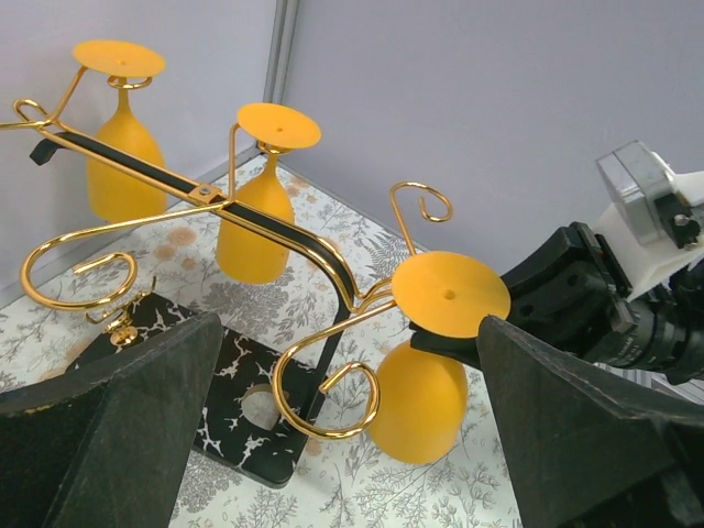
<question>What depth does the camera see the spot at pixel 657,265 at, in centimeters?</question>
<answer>The spot at pixel 657,265 sits about 21.9 cm away.</answer>
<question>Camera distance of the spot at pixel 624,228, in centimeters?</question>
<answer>The camera is 24.3 cm from the spot at pixel 624,228.</answer>
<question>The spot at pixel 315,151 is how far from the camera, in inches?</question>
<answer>It's roughly 33.1 in from the lens.</answer>
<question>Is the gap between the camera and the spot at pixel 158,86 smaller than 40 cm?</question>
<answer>nope</answer>
